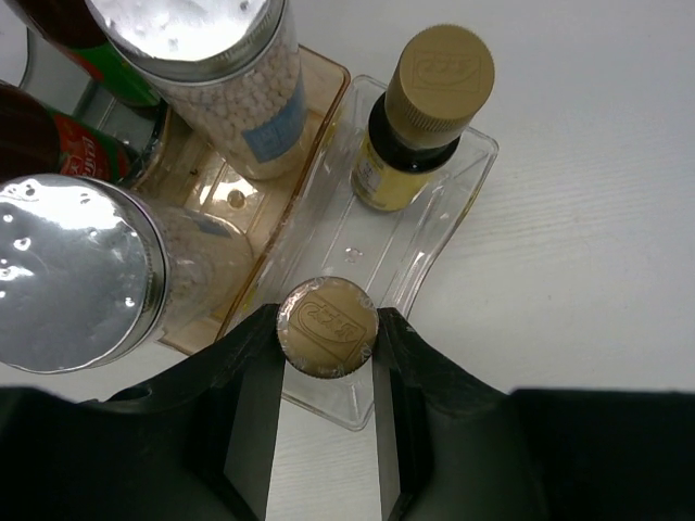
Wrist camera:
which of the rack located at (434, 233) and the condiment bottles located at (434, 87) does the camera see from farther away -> The rack
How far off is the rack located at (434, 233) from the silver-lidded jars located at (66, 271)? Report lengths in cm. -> 20.7 cm
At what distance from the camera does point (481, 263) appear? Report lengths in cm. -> 27.1 cm
